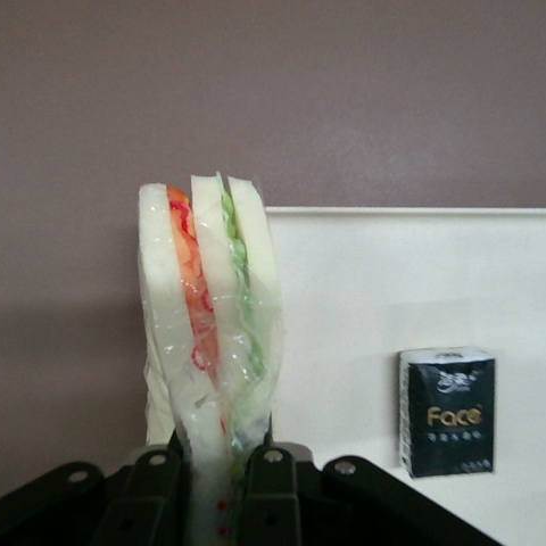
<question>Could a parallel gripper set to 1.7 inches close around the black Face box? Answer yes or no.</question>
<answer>No</answer>
